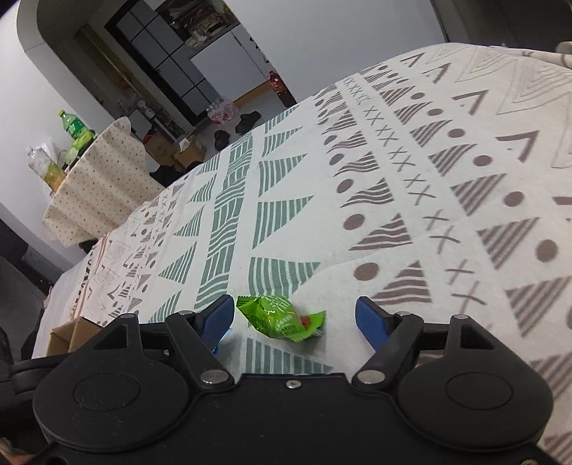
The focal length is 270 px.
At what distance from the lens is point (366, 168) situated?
0.790 ft

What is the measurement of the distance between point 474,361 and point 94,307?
65.3 centimetres

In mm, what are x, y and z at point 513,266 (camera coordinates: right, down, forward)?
(131, 18, 118)

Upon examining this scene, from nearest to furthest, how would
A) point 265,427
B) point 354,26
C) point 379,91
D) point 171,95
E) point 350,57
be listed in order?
point 265,427, point 379,91, point 354,26, point 350,57, point 171,95

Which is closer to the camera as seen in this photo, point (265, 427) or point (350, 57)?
point (265, 427)

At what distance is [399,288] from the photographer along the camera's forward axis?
159 mm

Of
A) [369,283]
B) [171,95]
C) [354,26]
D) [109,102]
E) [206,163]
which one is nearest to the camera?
[369,283]

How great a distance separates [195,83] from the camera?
8.575 feet

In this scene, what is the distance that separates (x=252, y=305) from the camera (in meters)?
0.18

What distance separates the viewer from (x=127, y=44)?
205.8 cm

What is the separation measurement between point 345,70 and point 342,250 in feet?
4.23

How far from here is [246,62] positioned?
6.799 feet

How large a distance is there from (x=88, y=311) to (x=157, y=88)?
3.08m

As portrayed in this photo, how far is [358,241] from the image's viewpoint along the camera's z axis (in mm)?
198

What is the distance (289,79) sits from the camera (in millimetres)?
1193

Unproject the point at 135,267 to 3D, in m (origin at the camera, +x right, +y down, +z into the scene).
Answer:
(-0.300, 0.061, 0.441)

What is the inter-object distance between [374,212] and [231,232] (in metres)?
0.17

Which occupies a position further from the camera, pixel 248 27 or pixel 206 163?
pixel 248 27

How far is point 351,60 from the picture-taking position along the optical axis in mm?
1101

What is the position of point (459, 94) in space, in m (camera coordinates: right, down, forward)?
(0.179, -0.152, 0.217)

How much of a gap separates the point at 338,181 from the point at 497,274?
0.550 feet

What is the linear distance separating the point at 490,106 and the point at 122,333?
31.8 centimetres

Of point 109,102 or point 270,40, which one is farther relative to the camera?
point 109,102
